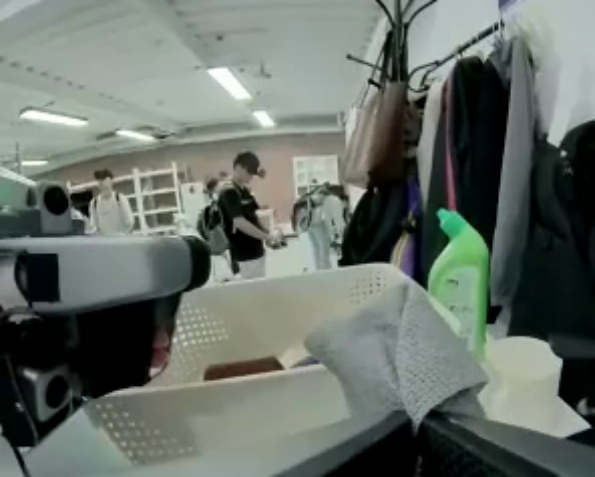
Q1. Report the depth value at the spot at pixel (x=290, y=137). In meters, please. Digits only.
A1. 4.621

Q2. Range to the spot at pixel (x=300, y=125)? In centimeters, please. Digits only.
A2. 457.2

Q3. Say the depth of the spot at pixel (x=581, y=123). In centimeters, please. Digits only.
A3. 37.9

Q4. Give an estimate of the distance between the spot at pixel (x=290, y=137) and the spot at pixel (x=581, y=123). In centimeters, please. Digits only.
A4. 446.9

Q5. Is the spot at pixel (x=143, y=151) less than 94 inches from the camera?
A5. nope

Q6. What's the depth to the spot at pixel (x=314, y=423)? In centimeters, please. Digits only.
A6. 24.5

